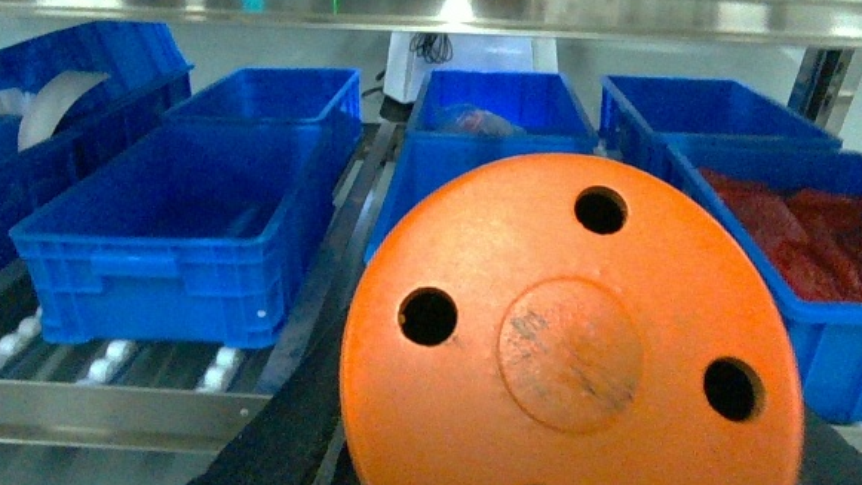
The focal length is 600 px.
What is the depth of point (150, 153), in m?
1.029
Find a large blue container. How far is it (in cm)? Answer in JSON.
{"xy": [726, 120], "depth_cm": 148.9}
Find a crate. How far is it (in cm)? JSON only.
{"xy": [201, 252], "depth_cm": 70.4}
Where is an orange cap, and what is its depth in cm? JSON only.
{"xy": [561, 334], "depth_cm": 7.1}
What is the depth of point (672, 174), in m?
1.031
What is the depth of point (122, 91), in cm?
123.8
